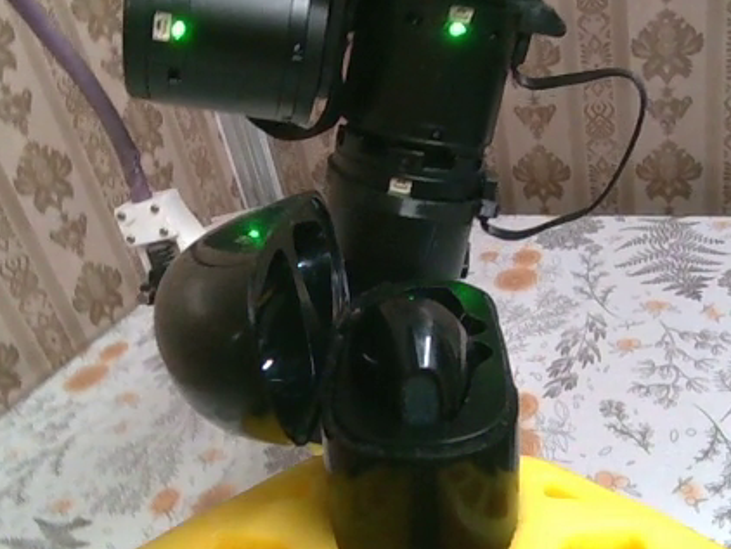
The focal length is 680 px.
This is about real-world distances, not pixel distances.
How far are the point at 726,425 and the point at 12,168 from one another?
0.648 meters

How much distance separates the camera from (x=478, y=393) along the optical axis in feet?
0.223

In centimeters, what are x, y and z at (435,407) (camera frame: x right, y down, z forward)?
(0.7, 1.2, 6.2)

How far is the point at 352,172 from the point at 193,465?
344 mm

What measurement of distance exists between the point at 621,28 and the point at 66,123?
0.575 m

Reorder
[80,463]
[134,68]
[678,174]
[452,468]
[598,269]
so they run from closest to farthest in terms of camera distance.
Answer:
[452,468] → [134,68] → [80,463] → [598,269] → [678,174]

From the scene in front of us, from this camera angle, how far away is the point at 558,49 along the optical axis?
2.278 ft

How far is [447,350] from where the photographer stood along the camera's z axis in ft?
0.213

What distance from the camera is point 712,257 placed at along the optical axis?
58.8cm

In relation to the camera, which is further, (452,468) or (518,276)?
(518,276)

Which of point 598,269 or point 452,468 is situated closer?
point 452,468

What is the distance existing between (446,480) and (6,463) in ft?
1.945

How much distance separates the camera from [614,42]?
66.6 cm

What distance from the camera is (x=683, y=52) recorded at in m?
0.642

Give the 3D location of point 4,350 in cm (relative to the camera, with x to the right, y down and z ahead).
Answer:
(-34.1, 7.2, 66.2)

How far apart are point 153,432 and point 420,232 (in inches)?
15.43

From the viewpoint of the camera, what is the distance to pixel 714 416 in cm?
43.0

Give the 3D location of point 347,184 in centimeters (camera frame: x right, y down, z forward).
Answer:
(-0.6, -3.2, 24.0)

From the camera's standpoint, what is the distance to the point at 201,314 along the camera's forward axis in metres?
0.064

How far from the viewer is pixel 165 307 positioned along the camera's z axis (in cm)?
6.8

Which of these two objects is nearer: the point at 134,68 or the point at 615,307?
the point at 134,68

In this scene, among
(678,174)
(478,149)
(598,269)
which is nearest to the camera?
(478,149)
